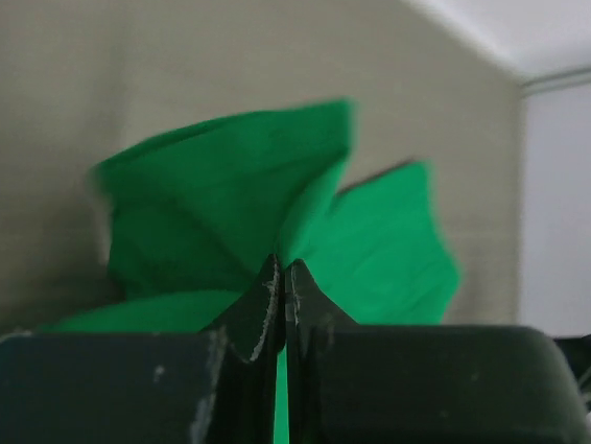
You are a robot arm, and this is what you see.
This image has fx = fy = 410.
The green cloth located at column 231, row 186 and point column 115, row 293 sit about one hundred thirty millimetres from each other.
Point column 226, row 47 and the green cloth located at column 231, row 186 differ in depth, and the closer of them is the green cloth located at column 231, row 186.
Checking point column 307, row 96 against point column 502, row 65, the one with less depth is point column 307, row 96.
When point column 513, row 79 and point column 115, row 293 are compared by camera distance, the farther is point column 513, row 79.
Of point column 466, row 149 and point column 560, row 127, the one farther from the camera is point column 560, row 127.
